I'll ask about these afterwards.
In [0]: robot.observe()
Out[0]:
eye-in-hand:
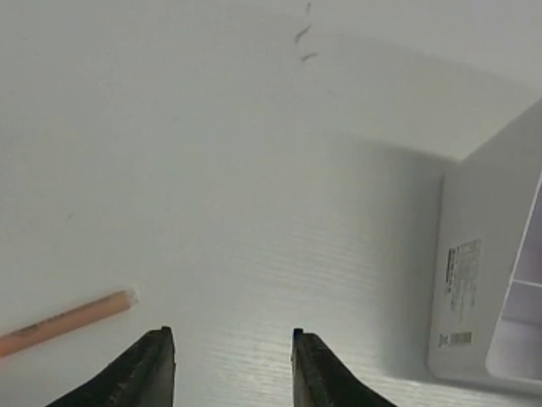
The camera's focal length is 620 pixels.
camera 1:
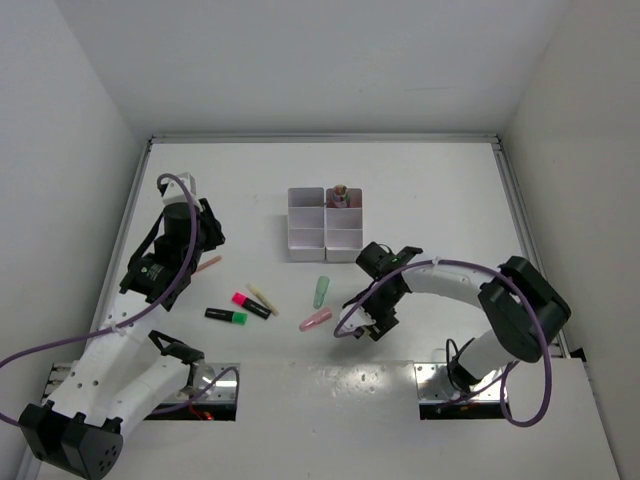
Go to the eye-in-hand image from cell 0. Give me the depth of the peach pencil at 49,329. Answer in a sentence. Relative to the camera, the peach pencil at 49,329 sits at a depth of 33.5 cm.
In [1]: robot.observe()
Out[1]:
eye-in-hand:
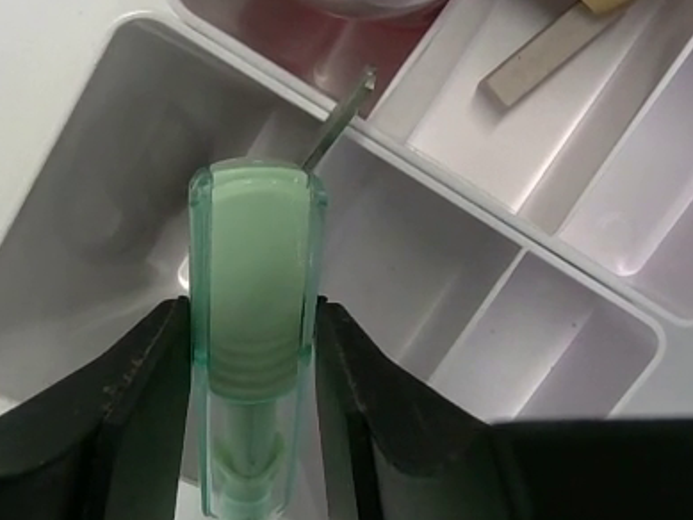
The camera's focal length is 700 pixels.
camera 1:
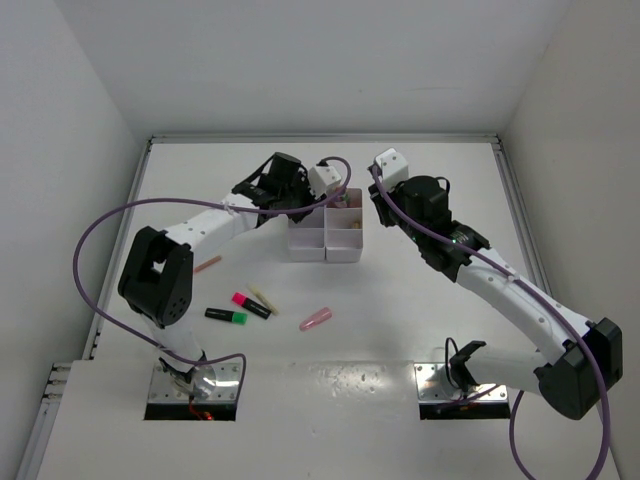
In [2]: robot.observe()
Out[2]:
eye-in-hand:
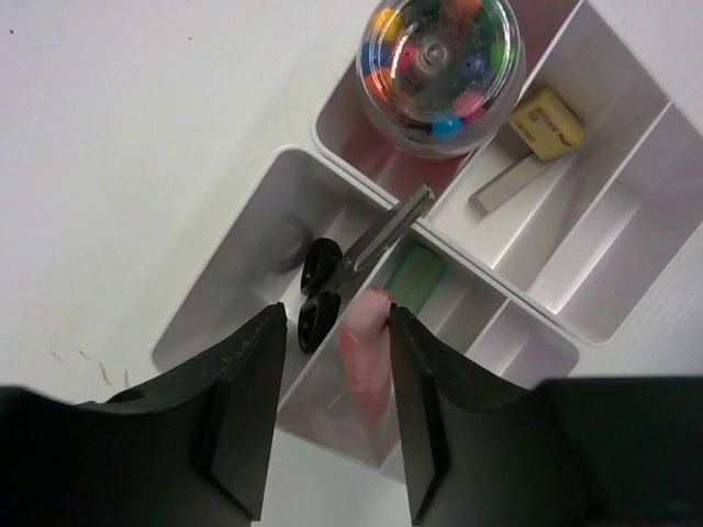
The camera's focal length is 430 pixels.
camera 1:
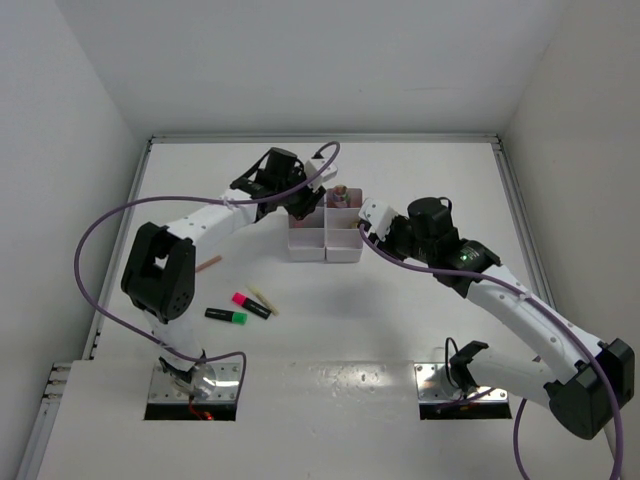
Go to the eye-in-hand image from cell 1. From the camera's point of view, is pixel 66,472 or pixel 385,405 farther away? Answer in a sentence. Between pixel 66,472 and pixel 385,405, the one that lies farther from the camera is pixel 385,405.
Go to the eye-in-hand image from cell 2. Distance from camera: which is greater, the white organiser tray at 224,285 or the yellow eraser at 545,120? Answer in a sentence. Depth comparison of the white organiser tray at 224,285 and the yellow eraser at 545,120: the farther is the yellow eraser.
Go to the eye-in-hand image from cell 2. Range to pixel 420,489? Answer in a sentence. The distance between the lens and pixel 420,489 is 9.1 cm.
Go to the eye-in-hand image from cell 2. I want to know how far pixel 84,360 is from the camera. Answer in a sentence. Pixel 84,360 sits 30.2 cm from the camera.
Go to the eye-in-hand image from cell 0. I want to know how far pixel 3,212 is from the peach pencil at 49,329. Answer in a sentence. The vector from pixel 3,212 to the peach pencil at 49,329 has a length of 7.5 cm.
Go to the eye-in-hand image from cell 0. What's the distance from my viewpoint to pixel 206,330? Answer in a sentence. Pixel 206,330 is at a depth of 36.0 cm.
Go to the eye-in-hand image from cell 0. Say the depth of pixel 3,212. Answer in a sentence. Pixel 3,212 is at a depth of 35.6 cm.
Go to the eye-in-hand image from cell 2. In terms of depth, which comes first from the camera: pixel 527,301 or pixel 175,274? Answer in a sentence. For pixel 527,301 versus pixel 175,274, closer to the camera is pixel 527,301.
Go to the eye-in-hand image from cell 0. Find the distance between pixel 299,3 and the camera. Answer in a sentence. The distance from the camera to pixel 299,3 is 44.1 cm.
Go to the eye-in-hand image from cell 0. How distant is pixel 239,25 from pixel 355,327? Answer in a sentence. Taking depth into account, pixel 355,327 and pixel 239,25 are 21.4 cm apart.
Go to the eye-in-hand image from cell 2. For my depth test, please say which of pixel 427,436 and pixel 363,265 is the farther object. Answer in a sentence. Seen from the camera, of pixel 427,436 and pixel 363,265 the further one is pixel 363,265.
